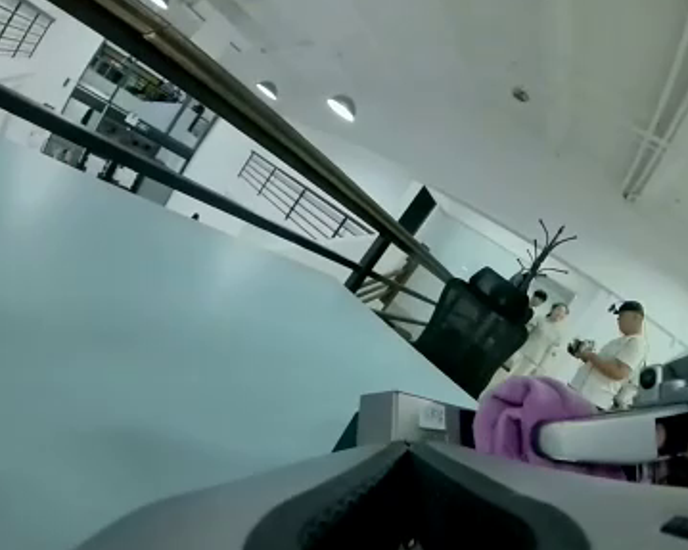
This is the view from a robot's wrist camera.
[INFO] the surface at (338, 83) → the surface at (380, 135) length (meters): 1.3
[INFO] the surface at (380, 135) depth (meters): 4.7
[INFO] farther target (the surface at (177, 223), the cloth at (522, 420)): surface at (177, 223)
[INFO] viewer distance to the surface at (504, 221) (meters): 3.5
[INFO] farther target (the surface at (179, 414), the surface at (230, 83)): surface at (230, 83)
[INFO] the surface at (539, 169) depth value (meters): 3.3
